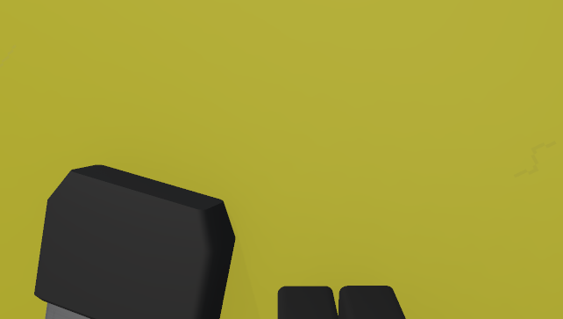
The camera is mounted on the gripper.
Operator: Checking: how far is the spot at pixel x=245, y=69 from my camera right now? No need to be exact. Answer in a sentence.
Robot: I'd estimate 10 cm.
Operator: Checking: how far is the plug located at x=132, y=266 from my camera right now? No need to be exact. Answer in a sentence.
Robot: I'd estimate 10 cm.
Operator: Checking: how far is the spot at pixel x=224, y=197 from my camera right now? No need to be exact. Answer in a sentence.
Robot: I'd estimate 11 cm.
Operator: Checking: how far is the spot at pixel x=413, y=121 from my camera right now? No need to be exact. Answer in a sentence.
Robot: I'd estimate 10 cm.
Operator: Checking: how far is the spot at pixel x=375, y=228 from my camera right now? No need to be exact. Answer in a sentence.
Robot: I'd estimate 10 cm.
